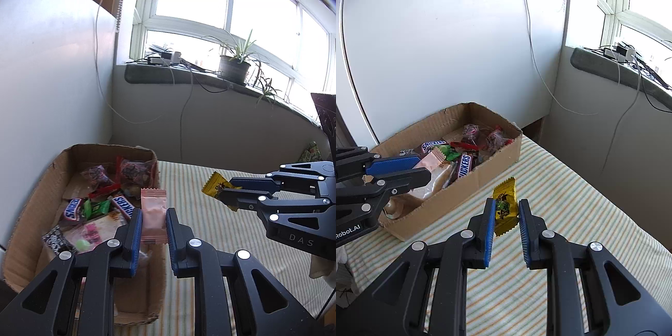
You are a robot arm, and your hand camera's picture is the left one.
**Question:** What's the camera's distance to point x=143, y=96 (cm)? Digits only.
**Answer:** 57.5

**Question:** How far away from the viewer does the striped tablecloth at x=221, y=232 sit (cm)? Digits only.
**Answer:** 23.8

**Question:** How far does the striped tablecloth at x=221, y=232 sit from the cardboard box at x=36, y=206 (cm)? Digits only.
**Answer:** 28.4

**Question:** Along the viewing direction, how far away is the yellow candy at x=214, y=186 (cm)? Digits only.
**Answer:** 16.7

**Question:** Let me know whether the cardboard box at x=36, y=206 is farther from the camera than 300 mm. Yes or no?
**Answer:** no

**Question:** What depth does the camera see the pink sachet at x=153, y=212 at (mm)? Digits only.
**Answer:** 122

